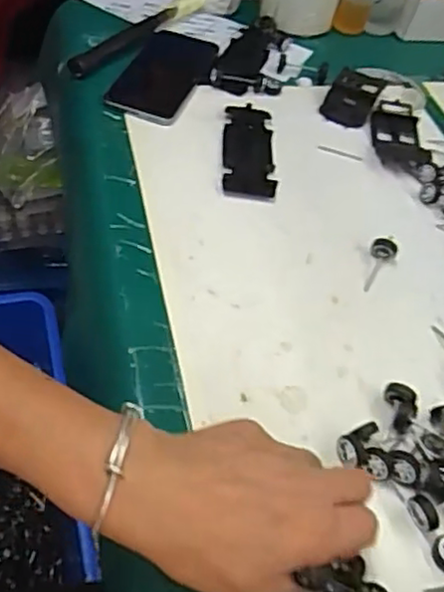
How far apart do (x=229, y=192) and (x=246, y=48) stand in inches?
9.58

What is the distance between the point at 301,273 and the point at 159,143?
18.7 centimetres

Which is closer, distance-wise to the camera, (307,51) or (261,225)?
(261,225)

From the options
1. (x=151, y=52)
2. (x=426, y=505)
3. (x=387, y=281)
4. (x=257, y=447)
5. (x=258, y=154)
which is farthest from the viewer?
(x=151, y=52)

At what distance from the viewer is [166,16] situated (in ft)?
2.45

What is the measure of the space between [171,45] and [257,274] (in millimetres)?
332

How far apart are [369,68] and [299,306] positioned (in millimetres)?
361

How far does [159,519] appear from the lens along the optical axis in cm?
31.8

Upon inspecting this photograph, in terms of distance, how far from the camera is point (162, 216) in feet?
1.79

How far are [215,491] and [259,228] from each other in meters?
0.28

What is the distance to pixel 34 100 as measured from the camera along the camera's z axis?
88.2 centimetres

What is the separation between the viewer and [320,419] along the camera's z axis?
45.4 centimetres

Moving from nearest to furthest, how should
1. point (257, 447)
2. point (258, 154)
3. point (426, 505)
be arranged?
point (257, 447), point (426, 505), point (258, 154)

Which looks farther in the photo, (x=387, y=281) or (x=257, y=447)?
(x=387, y=281)

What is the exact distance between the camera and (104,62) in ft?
2.22

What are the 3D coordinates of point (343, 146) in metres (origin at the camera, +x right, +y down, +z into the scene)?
(0.116, -0.147, 0.656)

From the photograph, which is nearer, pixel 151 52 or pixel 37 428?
pixel 37 428

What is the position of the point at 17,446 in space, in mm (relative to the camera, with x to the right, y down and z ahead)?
(-101, 73, 320)

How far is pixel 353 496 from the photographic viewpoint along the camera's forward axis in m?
0.37

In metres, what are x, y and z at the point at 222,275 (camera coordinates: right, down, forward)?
(-0.001, -0.017, 0.518)

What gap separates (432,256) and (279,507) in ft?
1.03

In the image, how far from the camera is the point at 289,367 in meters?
0.47

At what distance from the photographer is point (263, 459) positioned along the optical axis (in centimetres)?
35.1
